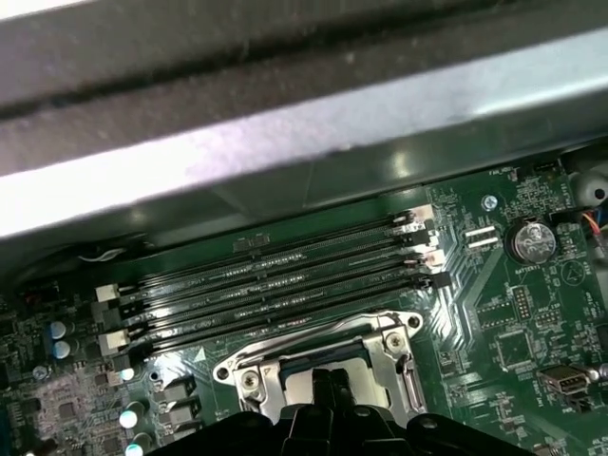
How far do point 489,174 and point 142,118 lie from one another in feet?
0.617

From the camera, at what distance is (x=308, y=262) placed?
0.179m

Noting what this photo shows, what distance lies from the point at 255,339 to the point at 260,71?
0.159m

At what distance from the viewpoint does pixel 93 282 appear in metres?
0.178

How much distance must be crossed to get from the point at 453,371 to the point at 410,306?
0.124ft

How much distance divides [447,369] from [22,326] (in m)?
0.204

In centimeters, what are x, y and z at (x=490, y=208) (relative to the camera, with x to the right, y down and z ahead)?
(9.2, -1.2, 18.5)

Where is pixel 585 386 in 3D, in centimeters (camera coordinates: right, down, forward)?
(12.7, 7.0, 16.8)

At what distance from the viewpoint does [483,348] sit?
0.181 metres

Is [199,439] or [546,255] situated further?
[546,255]

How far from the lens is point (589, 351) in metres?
0.183

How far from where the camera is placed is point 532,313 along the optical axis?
18.3cm

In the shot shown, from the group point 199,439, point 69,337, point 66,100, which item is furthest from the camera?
point 69,337

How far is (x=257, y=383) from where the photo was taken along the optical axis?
0.560 ft

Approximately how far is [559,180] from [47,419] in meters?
0.274

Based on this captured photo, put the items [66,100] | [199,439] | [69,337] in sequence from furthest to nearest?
[69,337], [199,439], [66,100]

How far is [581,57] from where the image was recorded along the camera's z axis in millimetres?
35

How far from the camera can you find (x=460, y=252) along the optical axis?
0.603 feet

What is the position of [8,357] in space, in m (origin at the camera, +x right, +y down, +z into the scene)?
(-0.139, 0.059, 0.175)

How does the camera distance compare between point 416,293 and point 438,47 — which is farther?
point 416,293

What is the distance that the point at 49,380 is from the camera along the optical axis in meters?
0.174

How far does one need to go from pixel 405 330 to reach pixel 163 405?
0.387 ft

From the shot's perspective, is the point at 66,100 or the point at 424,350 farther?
the point at 424,350
